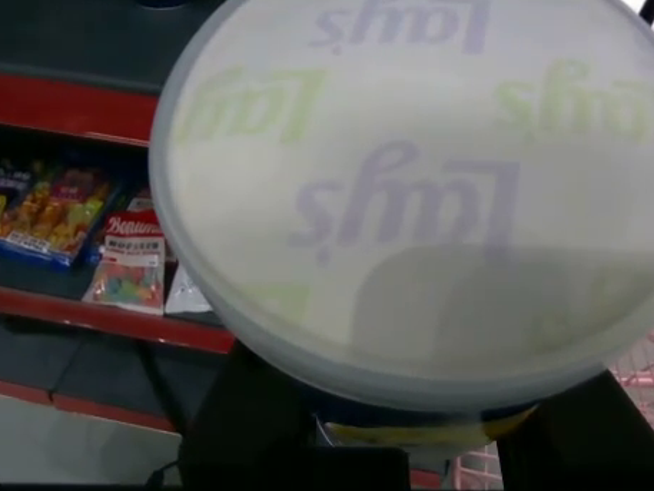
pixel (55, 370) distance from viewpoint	109.4 cm.
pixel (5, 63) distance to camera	40.0 cm.
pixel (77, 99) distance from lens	39.2 cm.
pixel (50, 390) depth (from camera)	107.1 cm.
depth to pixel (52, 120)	40.4 cm.
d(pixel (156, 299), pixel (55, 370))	54.0 cm.
